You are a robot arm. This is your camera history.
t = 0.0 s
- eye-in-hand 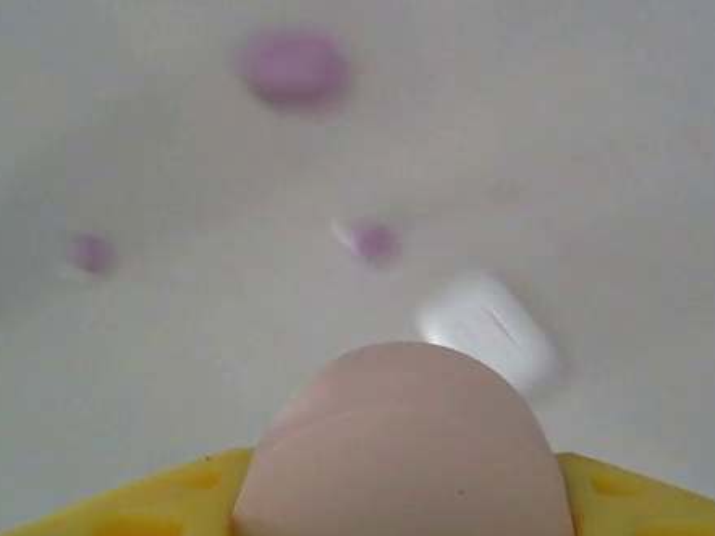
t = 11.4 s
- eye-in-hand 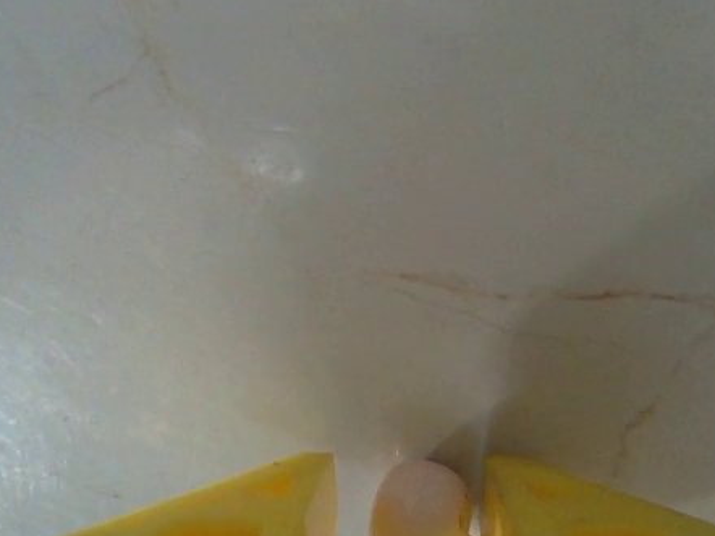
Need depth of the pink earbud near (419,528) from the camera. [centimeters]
8.7 centimetres
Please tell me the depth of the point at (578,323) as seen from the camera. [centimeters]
7.5 centimetres
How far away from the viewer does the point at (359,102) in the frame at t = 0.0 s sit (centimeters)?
37.5 centimetres
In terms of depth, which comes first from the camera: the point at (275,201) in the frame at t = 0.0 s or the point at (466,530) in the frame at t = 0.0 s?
The point at (466,530) in the frame at t = 0.0 s
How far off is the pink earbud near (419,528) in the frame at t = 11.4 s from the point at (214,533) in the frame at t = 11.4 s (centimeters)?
2.9 centimetres
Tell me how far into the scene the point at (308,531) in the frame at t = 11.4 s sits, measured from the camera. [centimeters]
7.3 centimetres
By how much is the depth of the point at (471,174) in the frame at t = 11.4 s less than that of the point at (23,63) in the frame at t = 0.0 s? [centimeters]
38.3 centimetres
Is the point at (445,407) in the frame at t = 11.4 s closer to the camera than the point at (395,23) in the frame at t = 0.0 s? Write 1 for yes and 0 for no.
1
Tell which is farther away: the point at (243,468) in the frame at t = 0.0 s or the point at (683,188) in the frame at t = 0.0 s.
The point at (683,188) in the frame at t = 0.0 s
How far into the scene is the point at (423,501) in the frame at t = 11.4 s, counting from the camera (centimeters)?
8.8 centimetres
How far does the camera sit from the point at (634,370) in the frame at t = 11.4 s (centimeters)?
7.6 centimetres
